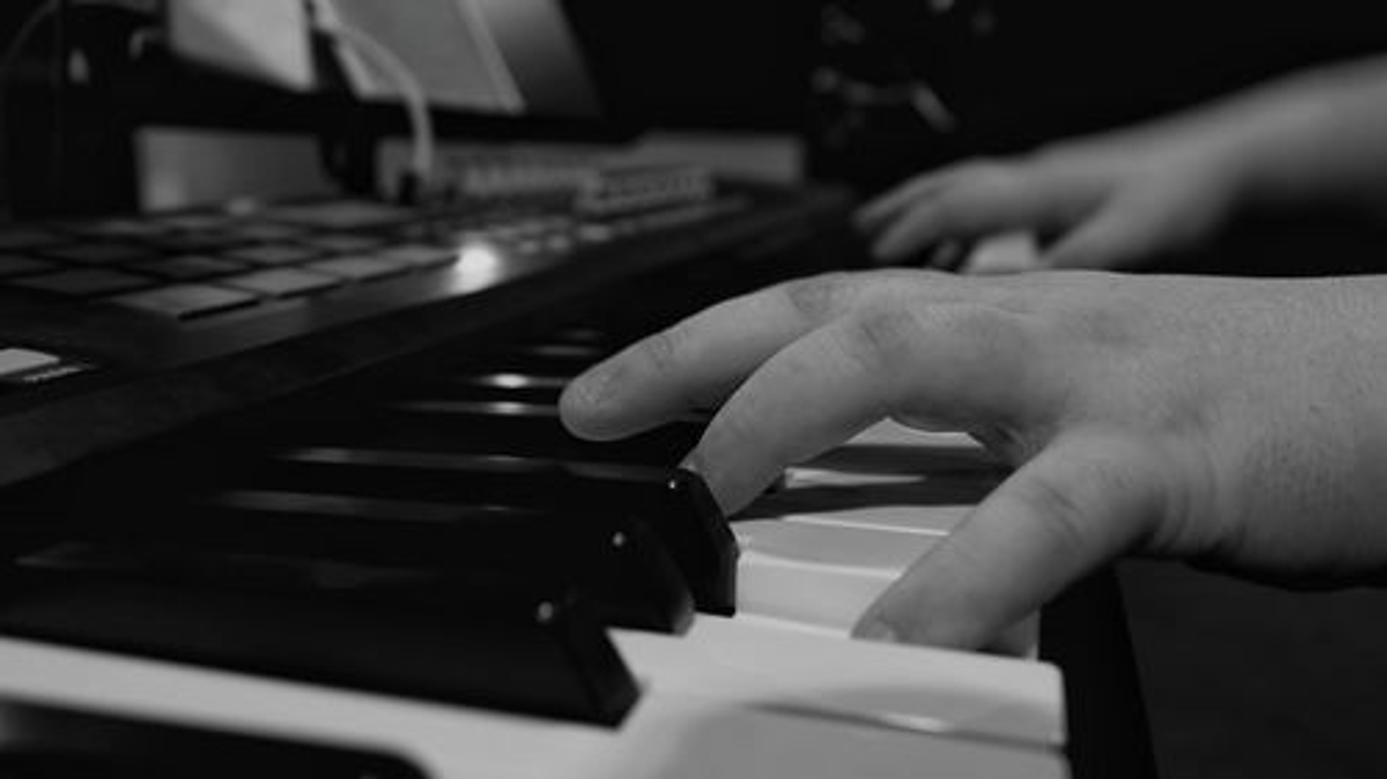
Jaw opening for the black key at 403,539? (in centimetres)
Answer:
Around 0.9 centimetres, I'd say.
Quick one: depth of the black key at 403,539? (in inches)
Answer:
9.6 inches or so.
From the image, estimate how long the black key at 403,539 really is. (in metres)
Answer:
Probably 0.085 metres.
